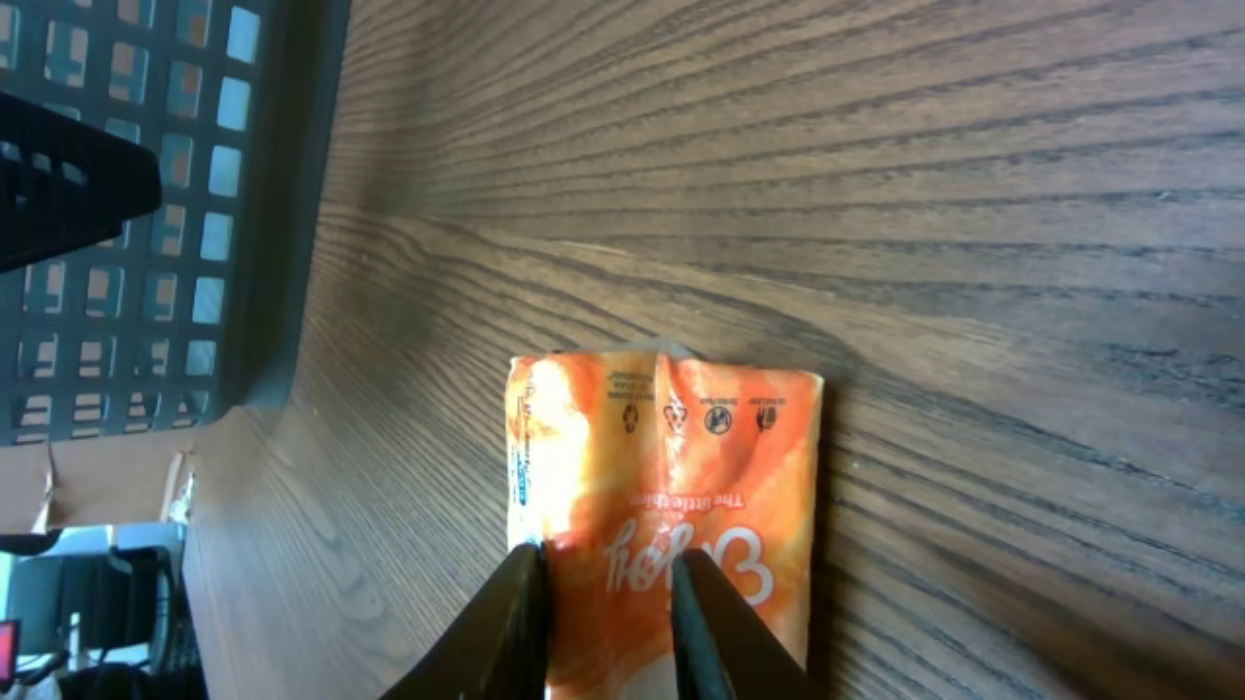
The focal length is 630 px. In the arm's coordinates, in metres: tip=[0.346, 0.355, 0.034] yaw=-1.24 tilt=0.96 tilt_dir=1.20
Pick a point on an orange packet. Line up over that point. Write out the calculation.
Orange packet: at (664, 444)
Where the gripper would land: (615, 578)
Error right in the picture: about 0.004 m
Error up in the picture: about 0.020 m
Picture right, in the arm's axes = (cos(yaw), sin(yaw)) = (cos(-1.24), sin(-1.24)) = (0.325, -0.946)
Picture up, in the arm's axes = (-sin(yaw), cos(yaw)) = (0.946, 0.325)
Move = error right * picture right + error up * picture up = 0.004 * (0.325, -0.946) + 0.020 * (0.946, 0.325) = (0.020, 0.003) m
Target = tip + move = (0.346, 0.355) + (0.020, 0.003) = (0.366, 0.358) m
Length of the move = sqrt(0.020^2 + 0.003^2) = 0.02022 m
Lined up before the move (within 0.02 m)? 0.02022 >= 0.02, so no
